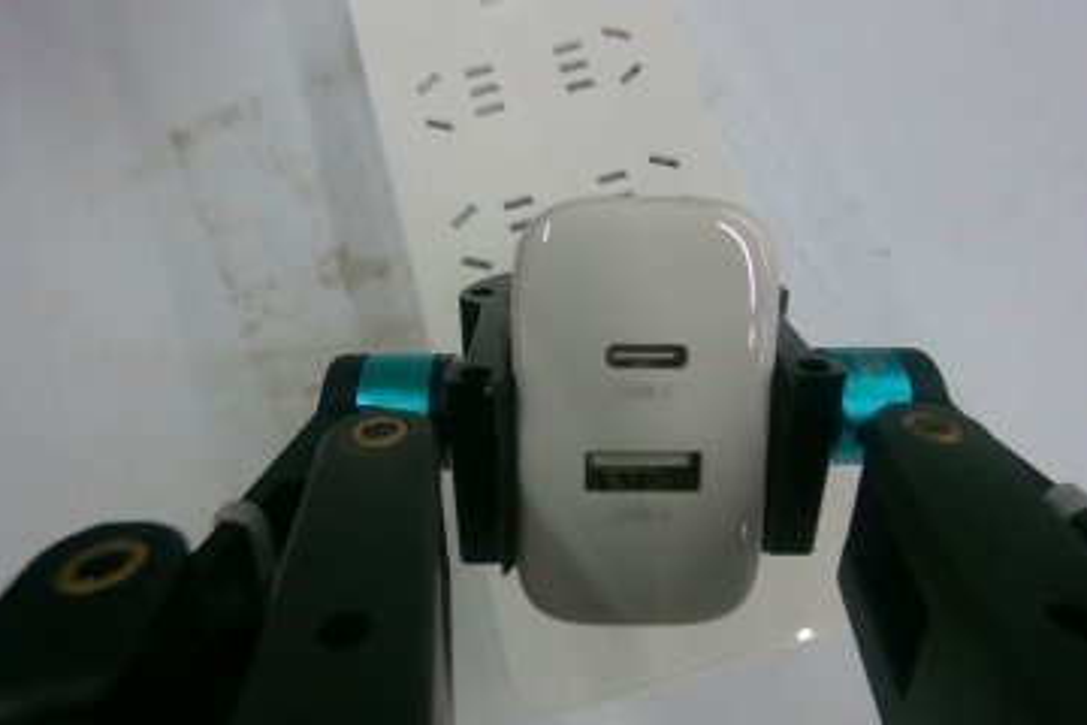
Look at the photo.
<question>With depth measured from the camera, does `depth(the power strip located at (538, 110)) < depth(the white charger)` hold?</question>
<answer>No</answer>
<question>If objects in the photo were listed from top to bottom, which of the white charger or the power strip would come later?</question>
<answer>The white charger</answer>
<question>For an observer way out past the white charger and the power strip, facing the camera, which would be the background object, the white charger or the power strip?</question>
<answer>The white charger</answer>
